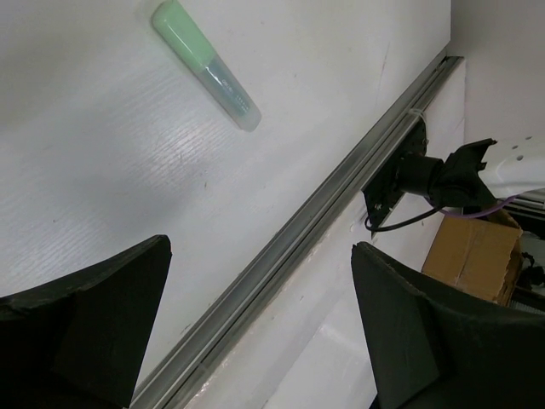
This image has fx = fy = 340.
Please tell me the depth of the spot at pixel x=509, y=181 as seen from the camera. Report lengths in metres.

The depth is 0.406 metres.

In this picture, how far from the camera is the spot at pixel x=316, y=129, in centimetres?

Somewhere near 38.2 centimetres.

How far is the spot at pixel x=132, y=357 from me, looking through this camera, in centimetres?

About 11.2 centimetres.

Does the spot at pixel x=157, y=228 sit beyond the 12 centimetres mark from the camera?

yes

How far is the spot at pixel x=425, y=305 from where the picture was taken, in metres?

Depth: 0.078 metres.

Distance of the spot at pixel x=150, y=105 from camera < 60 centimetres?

yes

